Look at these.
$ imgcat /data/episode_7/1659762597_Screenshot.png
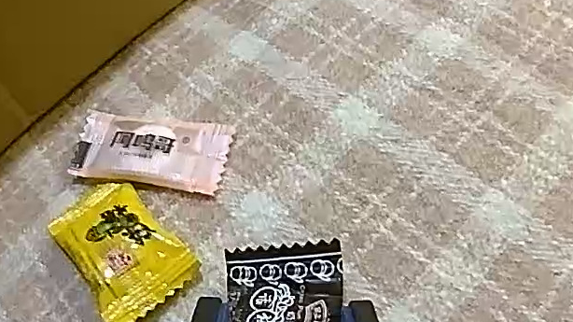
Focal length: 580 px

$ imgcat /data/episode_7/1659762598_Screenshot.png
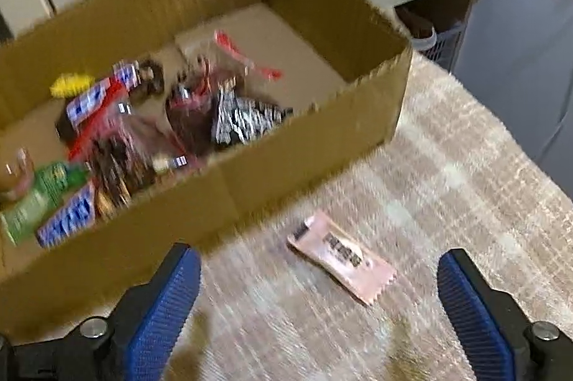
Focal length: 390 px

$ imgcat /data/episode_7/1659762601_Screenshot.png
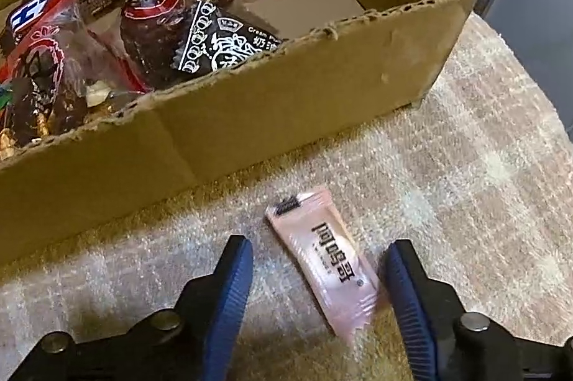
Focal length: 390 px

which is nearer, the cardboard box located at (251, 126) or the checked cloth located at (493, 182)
For the cardboard box located at (251, 126) versus the checked cloth located at (493, 182), closer to the camera is the cardboard box.
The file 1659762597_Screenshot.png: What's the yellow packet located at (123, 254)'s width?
The yellow packet located at (123, 254) is approximately 24 millimeters in width.
